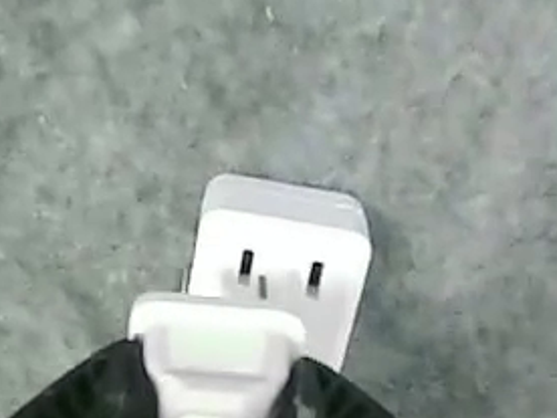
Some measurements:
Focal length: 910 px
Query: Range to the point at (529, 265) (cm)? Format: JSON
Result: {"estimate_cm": 17.8}
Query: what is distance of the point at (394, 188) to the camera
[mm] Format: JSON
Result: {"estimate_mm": 171}
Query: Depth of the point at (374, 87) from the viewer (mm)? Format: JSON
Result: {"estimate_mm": 164}
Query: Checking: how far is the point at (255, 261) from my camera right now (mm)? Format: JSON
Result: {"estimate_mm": 151}
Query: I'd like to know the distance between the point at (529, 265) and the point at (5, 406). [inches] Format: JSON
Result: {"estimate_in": 4.3}
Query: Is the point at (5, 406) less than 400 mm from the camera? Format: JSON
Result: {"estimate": true}
